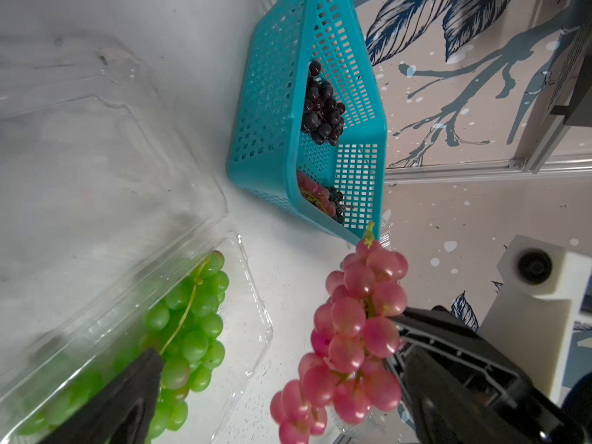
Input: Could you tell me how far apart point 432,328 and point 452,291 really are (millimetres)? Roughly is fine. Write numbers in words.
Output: six hundred eighty-four millimetres
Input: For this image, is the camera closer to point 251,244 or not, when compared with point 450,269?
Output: yes
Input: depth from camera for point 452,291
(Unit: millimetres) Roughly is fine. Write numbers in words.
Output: seven hundred twenty-eight millimetres
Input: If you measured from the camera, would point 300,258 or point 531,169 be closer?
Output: point 300,258
